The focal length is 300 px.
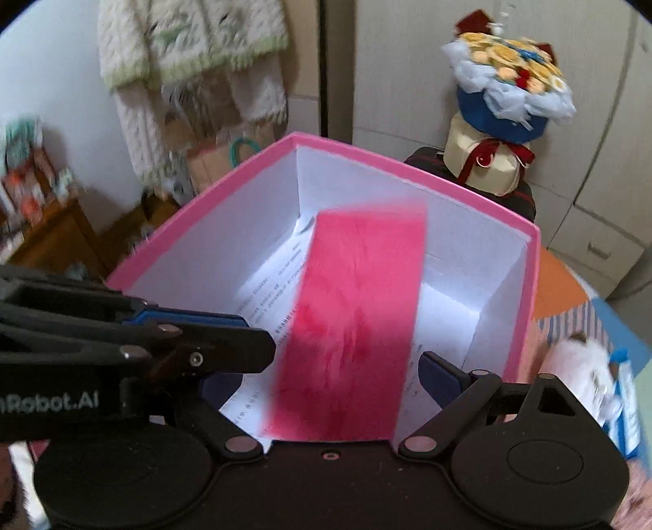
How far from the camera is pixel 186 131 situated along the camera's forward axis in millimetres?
1126

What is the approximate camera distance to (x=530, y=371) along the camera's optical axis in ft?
0.722

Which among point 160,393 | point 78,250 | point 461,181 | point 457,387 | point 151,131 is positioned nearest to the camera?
point 160,393

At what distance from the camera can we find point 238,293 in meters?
0.262

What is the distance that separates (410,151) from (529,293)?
0.784m

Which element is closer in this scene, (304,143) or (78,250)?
(304,143)

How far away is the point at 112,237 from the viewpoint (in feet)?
3.898

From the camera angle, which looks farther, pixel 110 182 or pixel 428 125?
pixel 110 182

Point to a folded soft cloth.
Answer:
(351, 326)

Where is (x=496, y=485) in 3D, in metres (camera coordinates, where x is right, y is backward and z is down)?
(0.029, -0.038, 0.034)

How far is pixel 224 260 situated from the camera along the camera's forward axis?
228mm

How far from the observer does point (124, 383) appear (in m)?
0.055

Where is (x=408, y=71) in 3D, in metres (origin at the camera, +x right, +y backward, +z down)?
(0.203, -0.620, -0.556)

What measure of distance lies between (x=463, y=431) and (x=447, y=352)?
0.599 ft

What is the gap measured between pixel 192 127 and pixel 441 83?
3.531ft

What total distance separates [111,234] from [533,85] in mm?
1642

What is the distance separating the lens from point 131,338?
6.3cm

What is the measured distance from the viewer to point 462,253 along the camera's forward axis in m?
0.217
